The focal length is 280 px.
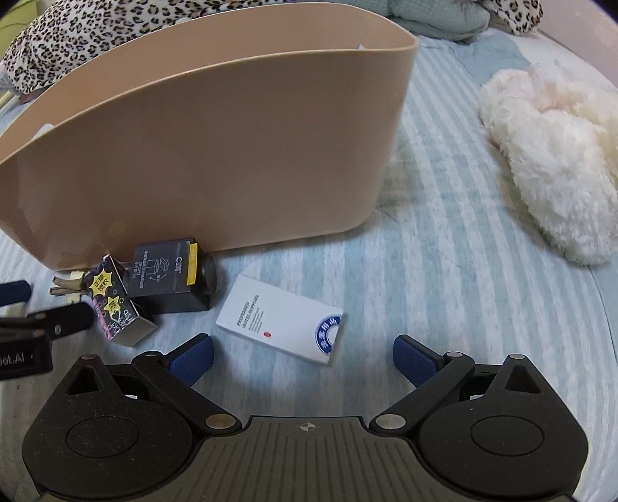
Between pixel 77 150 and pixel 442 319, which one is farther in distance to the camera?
pixel 442 319

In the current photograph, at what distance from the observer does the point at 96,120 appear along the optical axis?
72 mm

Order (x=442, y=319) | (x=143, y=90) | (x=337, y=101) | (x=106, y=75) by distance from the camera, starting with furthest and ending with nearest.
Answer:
(x=106, y=75)
(x=442, y=319)
(x=337, y=101)
(x=143, y=90)

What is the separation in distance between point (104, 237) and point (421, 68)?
1.398 feet

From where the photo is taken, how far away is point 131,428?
4.8cm

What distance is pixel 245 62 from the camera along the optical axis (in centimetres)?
7.0

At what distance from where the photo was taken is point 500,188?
194mm

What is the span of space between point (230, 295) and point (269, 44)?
225mm

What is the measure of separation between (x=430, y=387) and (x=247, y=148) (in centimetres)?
10.3

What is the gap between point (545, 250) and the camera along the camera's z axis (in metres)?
0.169

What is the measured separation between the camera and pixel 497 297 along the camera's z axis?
153mm

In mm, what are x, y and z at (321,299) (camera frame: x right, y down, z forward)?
(8, 16, 158)

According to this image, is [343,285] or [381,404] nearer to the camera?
[381,404]

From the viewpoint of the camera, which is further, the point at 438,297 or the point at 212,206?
the point at 438,297

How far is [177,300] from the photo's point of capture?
0.138m

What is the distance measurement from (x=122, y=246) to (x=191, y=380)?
9.3 centimetres

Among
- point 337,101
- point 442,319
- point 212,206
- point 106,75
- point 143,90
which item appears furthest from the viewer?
point 106,75

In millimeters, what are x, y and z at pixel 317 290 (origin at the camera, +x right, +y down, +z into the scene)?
(6, 11, 161)

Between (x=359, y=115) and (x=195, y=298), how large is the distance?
113 millimetres

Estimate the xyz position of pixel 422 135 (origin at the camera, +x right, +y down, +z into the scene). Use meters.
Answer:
(0.103, -0.122, 0.224)

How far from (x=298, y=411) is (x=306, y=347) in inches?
1.28

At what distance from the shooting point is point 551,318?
0.474ft

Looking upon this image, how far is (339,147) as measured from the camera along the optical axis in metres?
0.109
